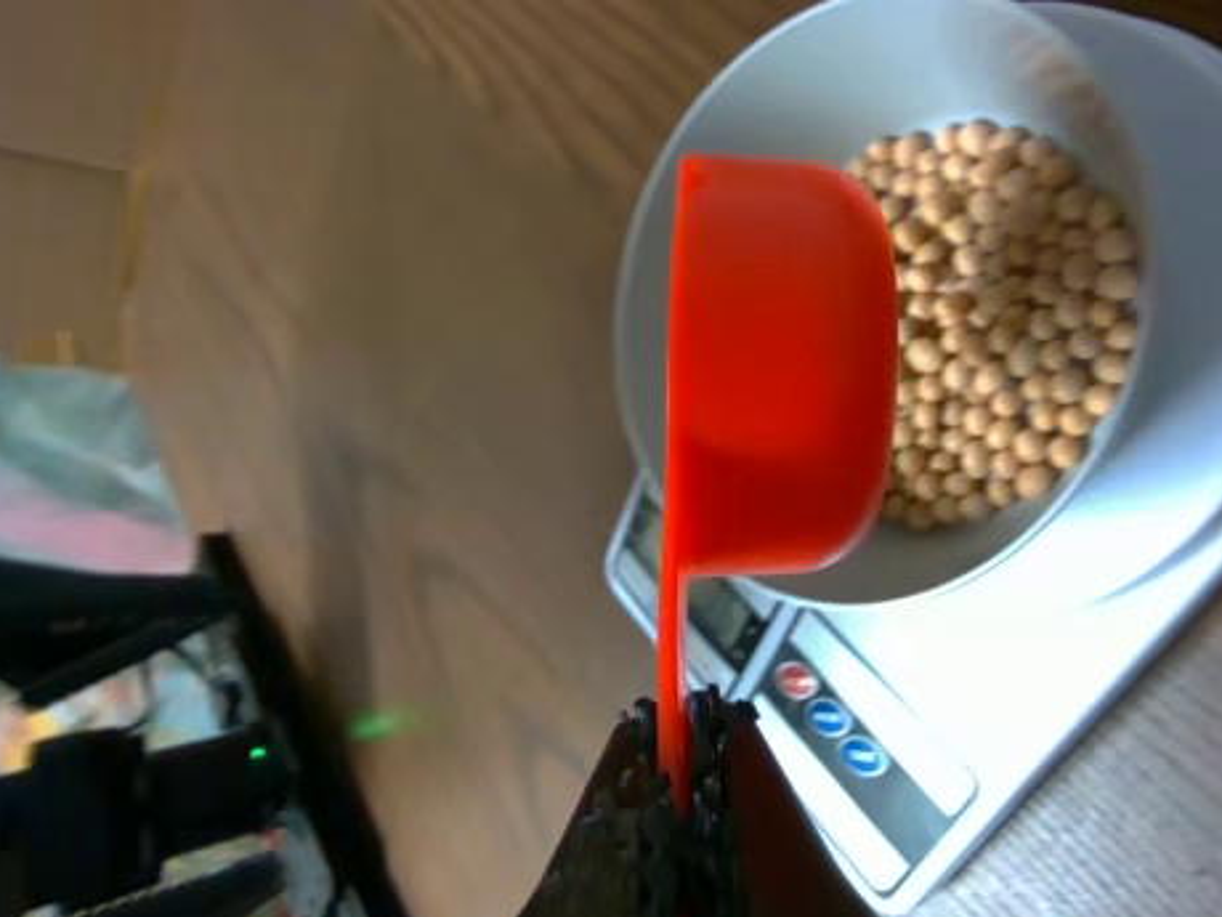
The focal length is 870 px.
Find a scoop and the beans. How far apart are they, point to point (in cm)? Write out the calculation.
Scoop: pixel (777, 360), depth: about 10.0 cm
Beans: pixel (1002, 306), depth: about 17.9 cm
Offset across the image: about 6.2 cm
Depth offset = 17.9 - 10.0 = 7.9 cm
Total distance = sqrt(offset across the image^2 + depth offset^2) = sqrt(6.2^2 + 7.9^2) = 10.0 cm
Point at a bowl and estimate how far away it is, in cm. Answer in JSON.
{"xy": [750, 134], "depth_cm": 19.5}
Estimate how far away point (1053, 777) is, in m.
0.220
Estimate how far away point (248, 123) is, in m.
0.606
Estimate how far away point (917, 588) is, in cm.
15.9
